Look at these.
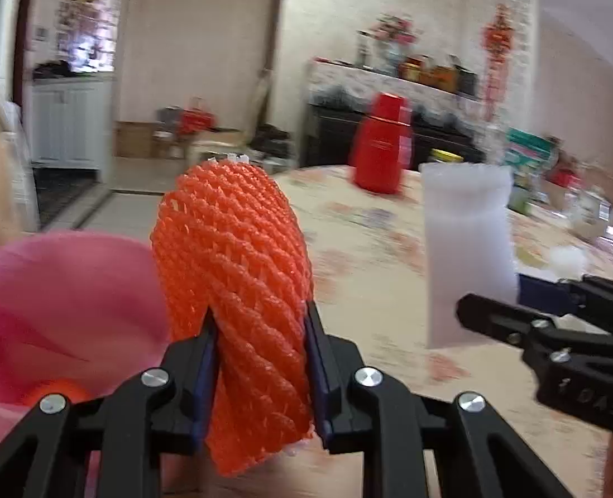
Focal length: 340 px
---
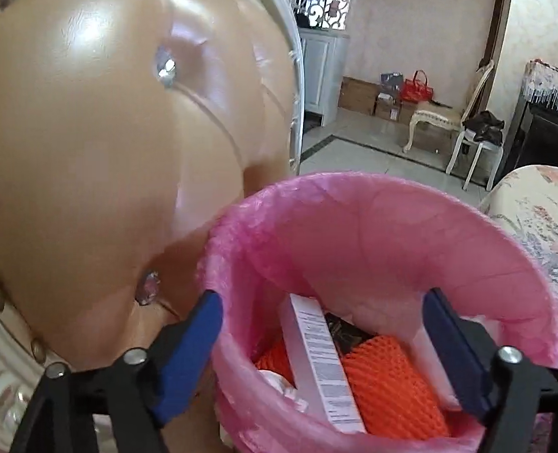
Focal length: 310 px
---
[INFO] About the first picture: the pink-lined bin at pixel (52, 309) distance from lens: 0.31m
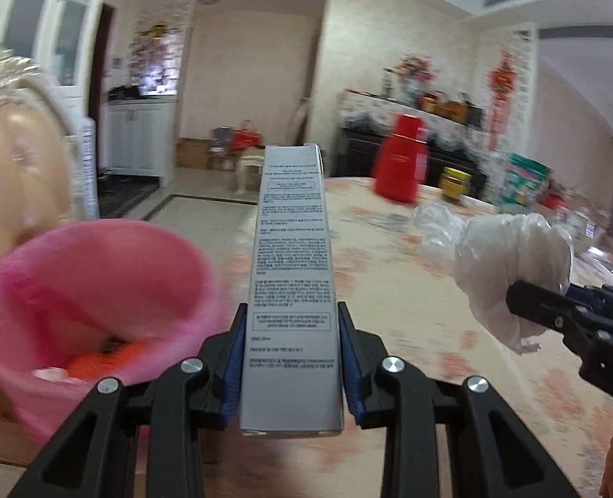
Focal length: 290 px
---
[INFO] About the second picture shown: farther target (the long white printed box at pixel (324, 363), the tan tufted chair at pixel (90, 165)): the long white printed box
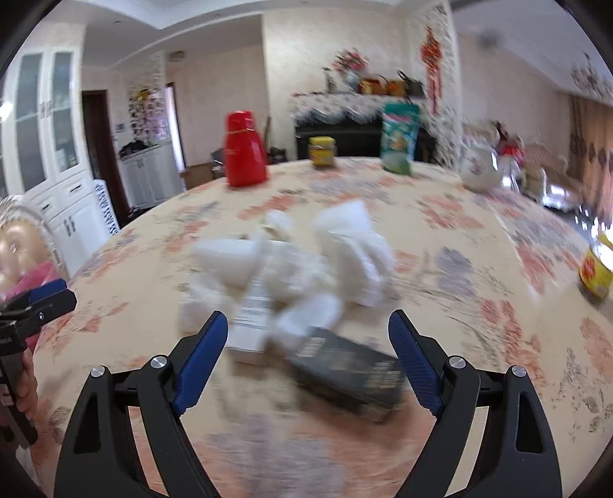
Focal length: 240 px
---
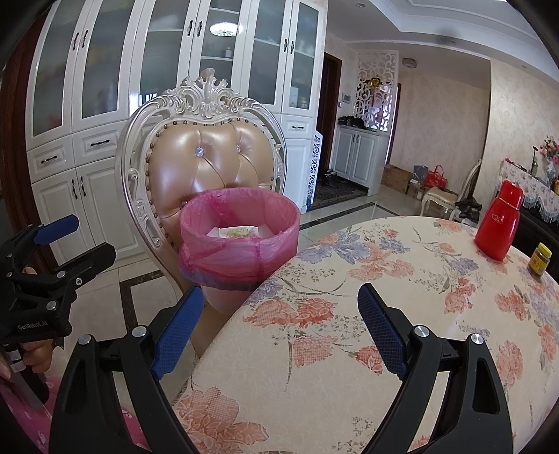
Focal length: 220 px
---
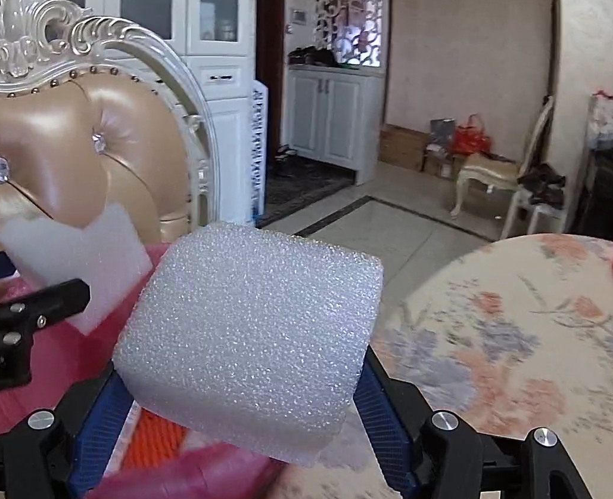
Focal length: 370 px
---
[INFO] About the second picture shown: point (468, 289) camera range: 0.23m
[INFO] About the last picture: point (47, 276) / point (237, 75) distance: 1.70m
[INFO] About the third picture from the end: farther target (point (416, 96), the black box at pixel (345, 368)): point (416, 96)
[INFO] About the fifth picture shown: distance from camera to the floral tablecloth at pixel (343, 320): 0.26m
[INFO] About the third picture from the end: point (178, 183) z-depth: 3.02m
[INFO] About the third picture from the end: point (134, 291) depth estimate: 0.28m
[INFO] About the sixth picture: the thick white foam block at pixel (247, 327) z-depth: 0.10m
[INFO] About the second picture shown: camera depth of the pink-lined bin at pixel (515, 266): 0.19m
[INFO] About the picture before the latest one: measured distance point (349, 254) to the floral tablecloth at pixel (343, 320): 0.16m
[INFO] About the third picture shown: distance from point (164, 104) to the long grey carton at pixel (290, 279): 3.15m
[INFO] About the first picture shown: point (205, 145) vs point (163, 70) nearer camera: point (205, 145)
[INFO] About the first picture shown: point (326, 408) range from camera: 0.07m
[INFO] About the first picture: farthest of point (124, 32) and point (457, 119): point (124, 32)
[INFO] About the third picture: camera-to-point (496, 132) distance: 2.23m
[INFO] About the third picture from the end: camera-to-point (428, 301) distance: 0.24m
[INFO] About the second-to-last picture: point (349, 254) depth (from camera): 0.39m
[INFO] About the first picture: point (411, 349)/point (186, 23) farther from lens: point (186, 23)
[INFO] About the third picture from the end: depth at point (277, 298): 0.22m
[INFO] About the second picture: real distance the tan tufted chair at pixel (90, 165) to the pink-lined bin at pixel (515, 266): 0.29m
